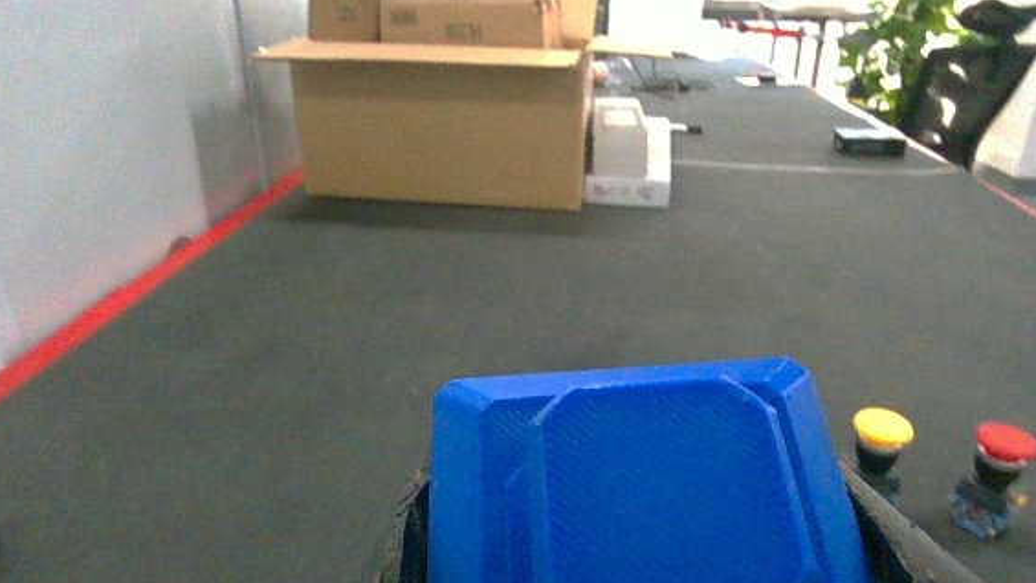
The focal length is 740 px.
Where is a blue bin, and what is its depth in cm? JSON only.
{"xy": [650, 567], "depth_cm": 6.9}
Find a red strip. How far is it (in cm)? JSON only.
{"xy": [37, 358], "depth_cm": 76.4}
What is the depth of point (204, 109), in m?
1.07
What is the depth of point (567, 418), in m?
0.08
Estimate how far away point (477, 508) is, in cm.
7.4
